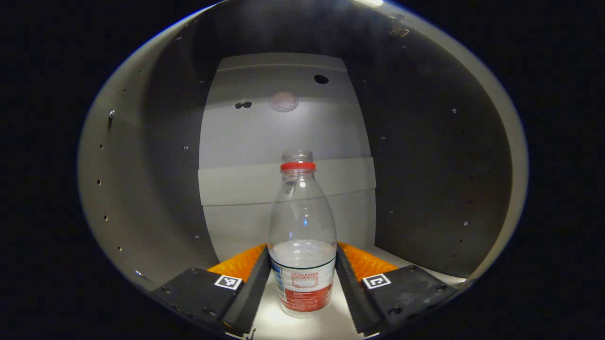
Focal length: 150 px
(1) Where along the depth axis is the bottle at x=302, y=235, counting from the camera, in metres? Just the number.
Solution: 0.095
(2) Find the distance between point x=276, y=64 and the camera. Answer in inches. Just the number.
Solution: 11.1
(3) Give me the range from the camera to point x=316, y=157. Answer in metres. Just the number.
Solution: 0.273
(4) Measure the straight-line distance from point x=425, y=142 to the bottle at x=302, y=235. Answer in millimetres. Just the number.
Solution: 211
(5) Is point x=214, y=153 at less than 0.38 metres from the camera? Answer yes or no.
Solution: yes
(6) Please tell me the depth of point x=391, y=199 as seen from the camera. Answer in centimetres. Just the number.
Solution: 24.6
